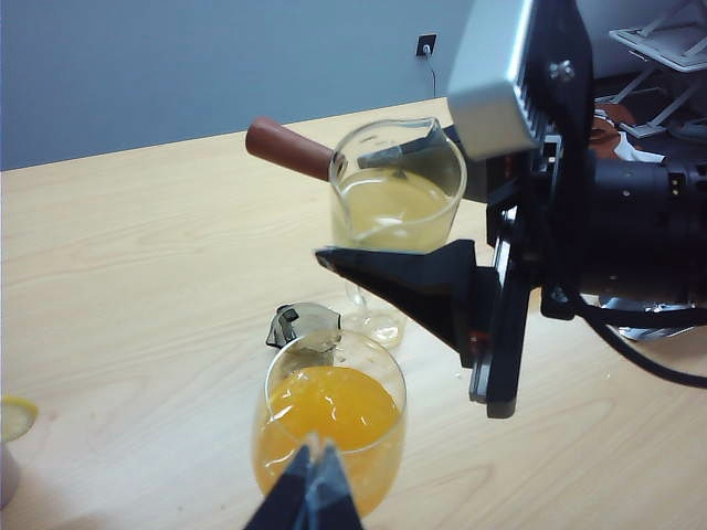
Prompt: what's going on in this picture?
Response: a black and silver robot arm is at a light wood table with a glass pitcher of yellowish liquid, and a stemless-looking glass of orange drink sits in front of the wrist camera.

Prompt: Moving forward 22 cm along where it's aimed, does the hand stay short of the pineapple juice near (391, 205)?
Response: No

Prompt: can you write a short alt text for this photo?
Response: a robot gripper beside a glass of orange drink and a small pitcher of pale yellow liquid on a wooden table.

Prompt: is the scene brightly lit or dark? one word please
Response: bright

